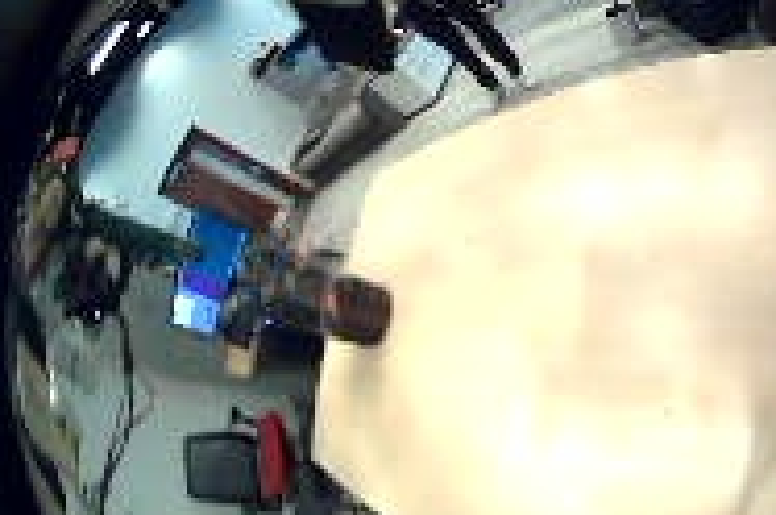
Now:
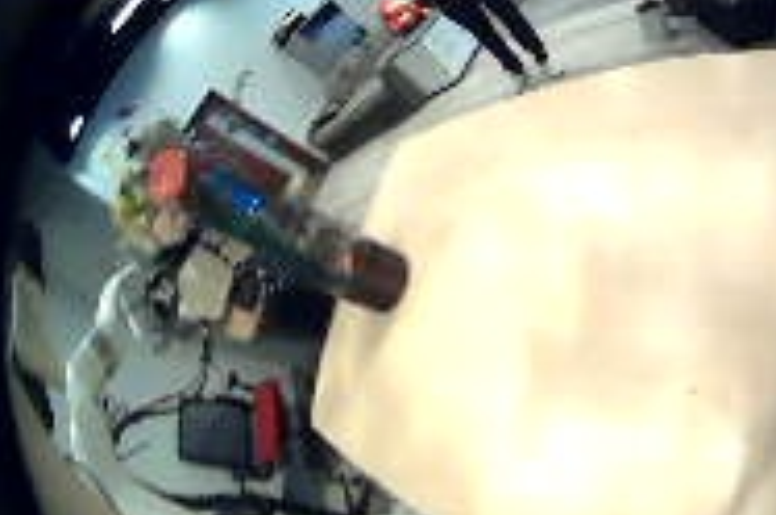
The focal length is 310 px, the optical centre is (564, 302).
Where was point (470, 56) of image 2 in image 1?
[445, 74]
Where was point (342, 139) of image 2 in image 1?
[325, 165]
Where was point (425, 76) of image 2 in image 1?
[403, 98]
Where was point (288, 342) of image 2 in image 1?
[287, 374]
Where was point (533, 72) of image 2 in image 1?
[508, 86]
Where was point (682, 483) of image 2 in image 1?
[686, 497]
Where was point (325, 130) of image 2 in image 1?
[308, 158]
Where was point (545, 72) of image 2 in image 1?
[520, 85]
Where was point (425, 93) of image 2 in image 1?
[404, 115]
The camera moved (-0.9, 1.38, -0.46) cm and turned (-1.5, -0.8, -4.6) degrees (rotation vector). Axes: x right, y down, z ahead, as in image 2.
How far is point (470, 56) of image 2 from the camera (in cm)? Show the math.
Match in image 1: (445, 74)
Lens distortion: too large to triangulate
Depth by eye ≈ 234.1 cm
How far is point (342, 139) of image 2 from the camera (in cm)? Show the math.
Match in image 1: (325, 165)
Lens distortion: too large to triangulate
Depth by eye ≈ 279.5 cm
